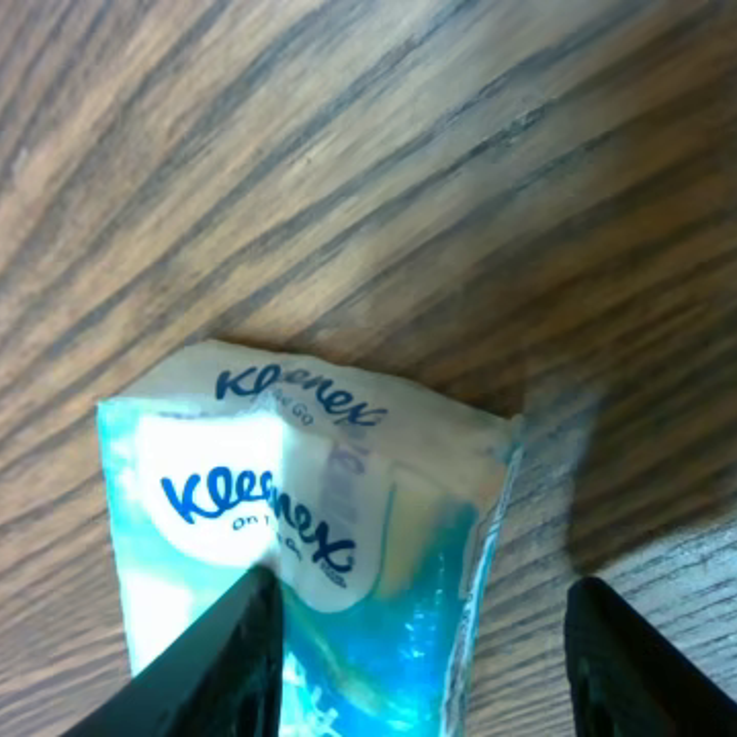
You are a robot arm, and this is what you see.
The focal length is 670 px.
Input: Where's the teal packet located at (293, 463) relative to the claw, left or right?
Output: Confirmed: left.
